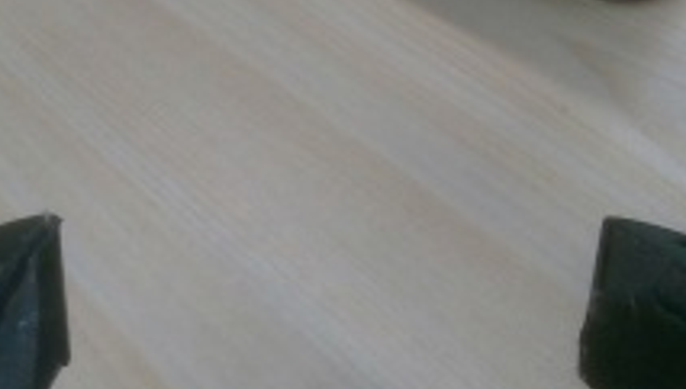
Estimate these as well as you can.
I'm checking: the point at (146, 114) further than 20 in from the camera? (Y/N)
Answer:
N
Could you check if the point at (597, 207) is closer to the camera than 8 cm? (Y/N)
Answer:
N
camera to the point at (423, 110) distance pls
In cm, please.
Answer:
about 20 cm
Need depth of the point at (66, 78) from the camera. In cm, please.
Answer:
about 21 cm
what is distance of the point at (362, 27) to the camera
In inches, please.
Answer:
about 9 in
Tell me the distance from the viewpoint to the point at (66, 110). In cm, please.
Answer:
about 21 cm
